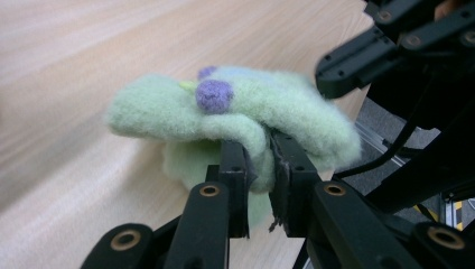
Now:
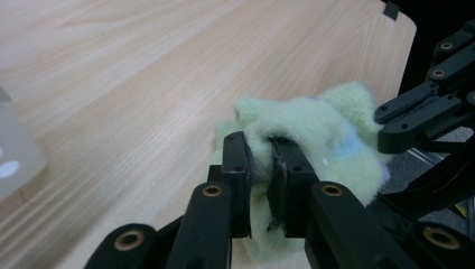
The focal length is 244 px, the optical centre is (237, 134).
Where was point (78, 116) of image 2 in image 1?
[41, 72]
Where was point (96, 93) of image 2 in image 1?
[63, 53]
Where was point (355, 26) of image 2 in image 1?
[336, 20]
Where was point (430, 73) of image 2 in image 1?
moved
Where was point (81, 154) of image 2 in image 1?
[39, 109]
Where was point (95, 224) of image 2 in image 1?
[47, 178]
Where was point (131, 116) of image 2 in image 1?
[98, 78]
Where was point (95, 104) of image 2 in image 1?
[61, 64]
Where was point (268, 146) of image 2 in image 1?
moved
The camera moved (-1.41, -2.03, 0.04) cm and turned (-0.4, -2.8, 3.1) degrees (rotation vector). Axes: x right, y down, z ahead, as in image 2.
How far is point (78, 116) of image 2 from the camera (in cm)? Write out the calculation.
Same point in image 1: (41, 72)
Lens distortion: small
Corrected for the turn = (41, 72) rotated by (0.4, 2.8, -3.1) degrees = (57, 83)
Shift in y = 83 - 116 = -33 px
Pixels from centre = 83 - 134 = -51 px
Depth = (focal length × move down - pixels from centre × move ahead) / shift = (244 × (-2.03) - (-51) × 0.04) / (-33) = (-495.32 - (-2.04)) / (-33) = -493.28 / (-33) = 14.9 cm
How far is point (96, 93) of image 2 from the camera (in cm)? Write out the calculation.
Same point in image 1: (63, 53)
Lens distortion: small
Corrected for the turn = (63, 53) rotated by (0.4, 2.8, -3.1) degrees = (76, 63)
Shift in y = 63 - 93 = -30 px
Pixels from centre = 63 - 134 = -71 px
Depth = (focal length × move down - pixels from centre × move ahead) / shift = (244 × (-2.03) - (-71) × 0.04) / (-30) = (-495.32 - (-2.84)) / (-30) = -492.48 / (-30) = 16.4 cm
